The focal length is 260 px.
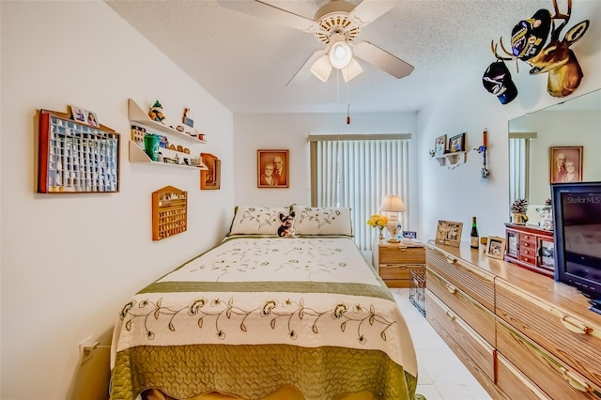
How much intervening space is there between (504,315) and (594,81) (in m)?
1.29

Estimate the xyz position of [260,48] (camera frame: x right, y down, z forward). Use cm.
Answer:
(-31, -117, 198)

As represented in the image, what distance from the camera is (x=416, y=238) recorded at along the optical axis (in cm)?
368

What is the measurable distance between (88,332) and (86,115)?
1180 millimetres

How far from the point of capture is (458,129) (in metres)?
2.62

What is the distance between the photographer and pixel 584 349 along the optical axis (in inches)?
37.5

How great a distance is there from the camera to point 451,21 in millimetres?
1663

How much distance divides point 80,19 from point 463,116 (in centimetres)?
302

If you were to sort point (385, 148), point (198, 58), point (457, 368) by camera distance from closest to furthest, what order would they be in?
point (457, 368)
point (198, 58)
point (385, 148)

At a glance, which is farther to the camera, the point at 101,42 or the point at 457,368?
the point at 457,368

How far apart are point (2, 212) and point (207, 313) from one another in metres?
0.94

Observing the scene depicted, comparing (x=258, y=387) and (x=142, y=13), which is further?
(x=142, y=13)

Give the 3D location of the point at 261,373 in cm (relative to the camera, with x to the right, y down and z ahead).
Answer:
(-20, 88, 130)

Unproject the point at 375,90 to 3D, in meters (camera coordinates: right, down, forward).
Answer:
(0.83, -1.22, 2.86)

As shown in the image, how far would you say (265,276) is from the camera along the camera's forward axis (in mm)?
1649

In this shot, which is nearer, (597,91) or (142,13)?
(597,91)

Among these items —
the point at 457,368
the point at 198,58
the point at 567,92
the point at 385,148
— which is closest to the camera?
the point at 567,92

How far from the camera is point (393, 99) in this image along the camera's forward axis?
316 centimetres

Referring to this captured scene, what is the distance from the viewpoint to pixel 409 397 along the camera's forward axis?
4.25 feet

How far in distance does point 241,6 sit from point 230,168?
2.68m

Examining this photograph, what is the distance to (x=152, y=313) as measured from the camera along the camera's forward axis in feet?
4.35

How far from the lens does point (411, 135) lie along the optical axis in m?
3.72

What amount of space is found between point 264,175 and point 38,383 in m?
2.98
